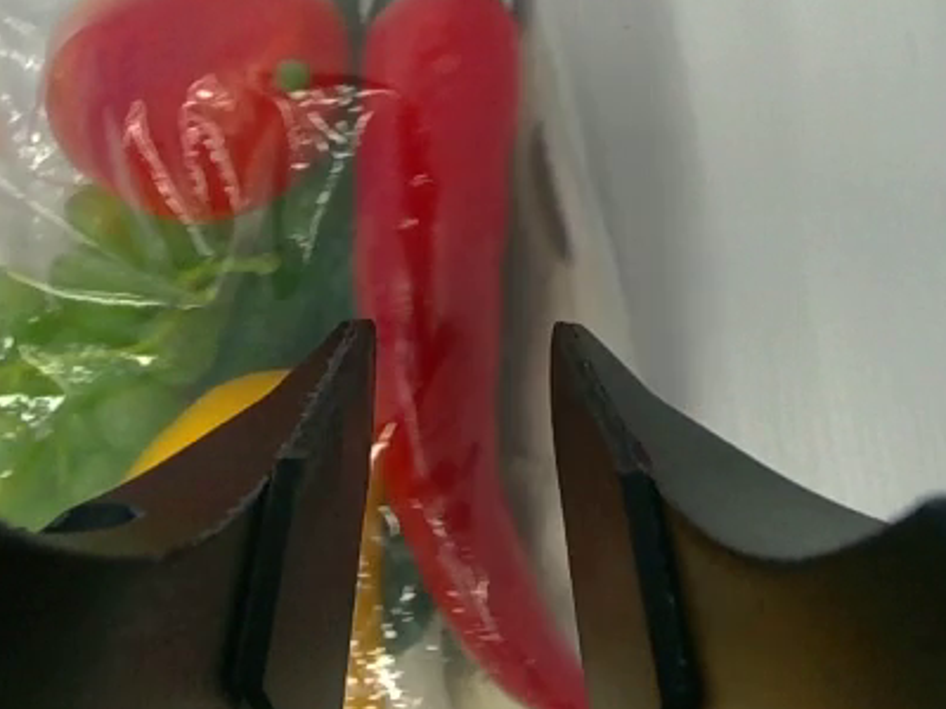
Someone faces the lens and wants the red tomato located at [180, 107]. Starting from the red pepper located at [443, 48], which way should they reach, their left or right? Right
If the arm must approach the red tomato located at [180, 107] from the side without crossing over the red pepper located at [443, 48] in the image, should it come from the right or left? Left
